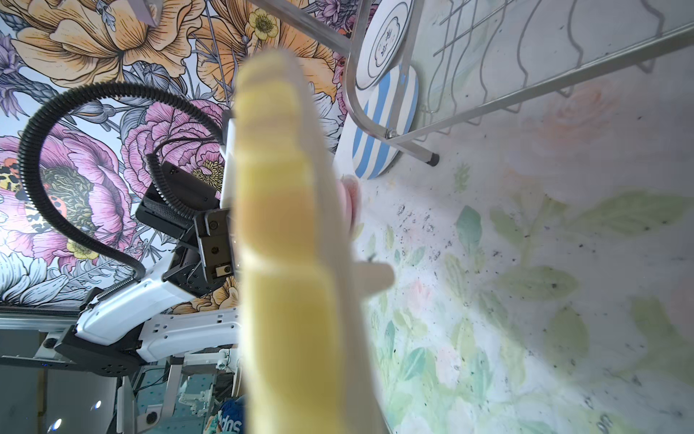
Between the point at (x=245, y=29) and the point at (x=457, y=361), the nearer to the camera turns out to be the point at (x=457, y=361).
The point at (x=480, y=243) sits 10 in from the camera.
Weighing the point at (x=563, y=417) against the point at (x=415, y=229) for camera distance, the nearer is the point at (x=563, y=417).
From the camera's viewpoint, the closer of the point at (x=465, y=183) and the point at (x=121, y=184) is the point at (x=465, y=183).
